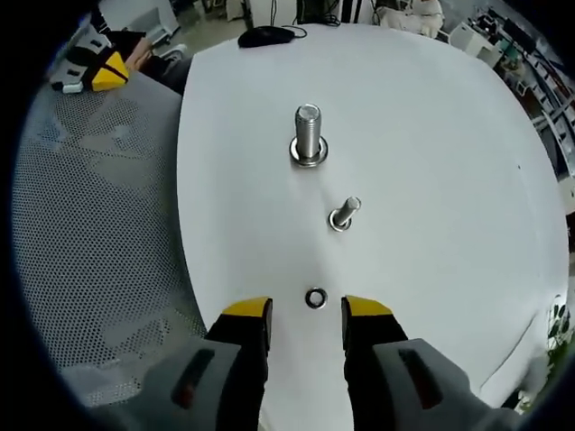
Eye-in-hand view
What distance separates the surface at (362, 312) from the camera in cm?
Approximately 7.9 centimeters

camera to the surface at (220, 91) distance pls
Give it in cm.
Approximately 22.9 centimeters

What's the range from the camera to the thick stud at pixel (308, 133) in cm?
Approximately 13.7 centimeters

